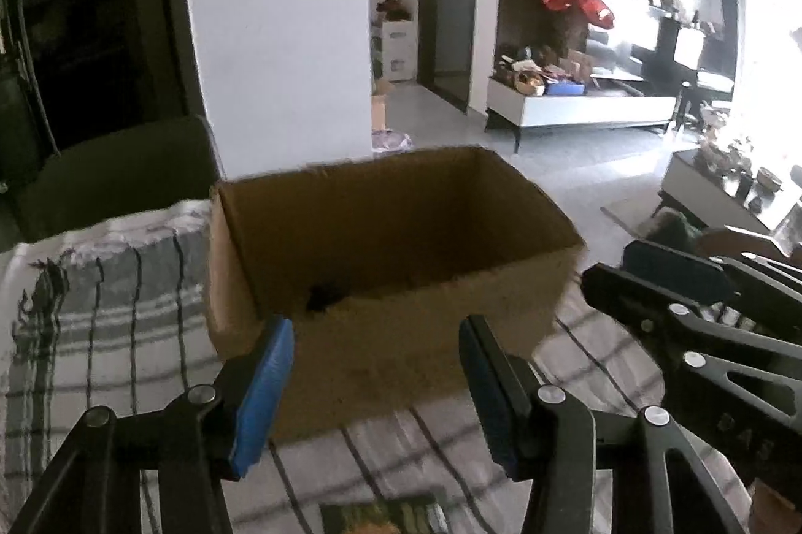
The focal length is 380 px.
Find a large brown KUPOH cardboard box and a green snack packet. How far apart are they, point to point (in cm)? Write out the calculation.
Large brown KUPOH cardboard box: at (409, 243), depth ~ 36.0 cm
Green snack packet: at (385, 528), depth ~ 19.5 cm
Difference in the image plane ~ 19.0 cm
Depth difference = 36.0 - 19.5 = 16.5 cm
Total distance = sqrt(difference in the image plane**2 + depth difference**2) = sqrt(19.0**2 + 16.5**2) = 25.2 cm
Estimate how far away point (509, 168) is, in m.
0.290
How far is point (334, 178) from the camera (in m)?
0.296
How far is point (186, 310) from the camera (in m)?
0.362
